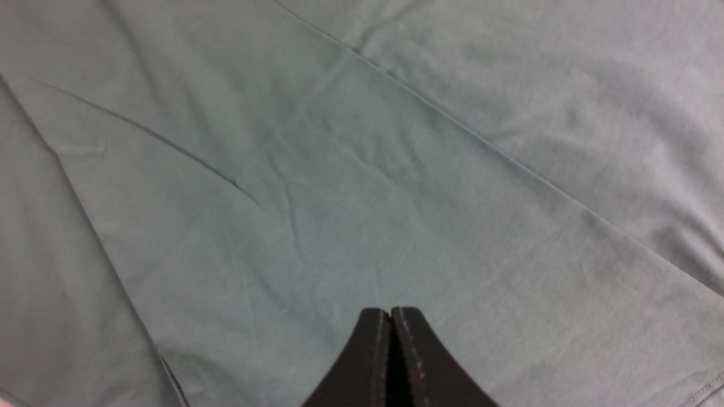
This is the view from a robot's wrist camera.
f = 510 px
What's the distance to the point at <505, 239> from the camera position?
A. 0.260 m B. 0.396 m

A

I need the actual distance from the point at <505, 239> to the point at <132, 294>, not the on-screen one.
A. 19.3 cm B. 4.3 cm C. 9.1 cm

A

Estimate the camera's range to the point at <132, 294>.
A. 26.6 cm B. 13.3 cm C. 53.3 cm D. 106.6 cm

A

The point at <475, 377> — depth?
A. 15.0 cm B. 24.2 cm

B

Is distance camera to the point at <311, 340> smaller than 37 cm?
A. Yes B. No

A

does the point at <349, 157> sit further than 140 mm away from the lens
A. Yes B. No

A

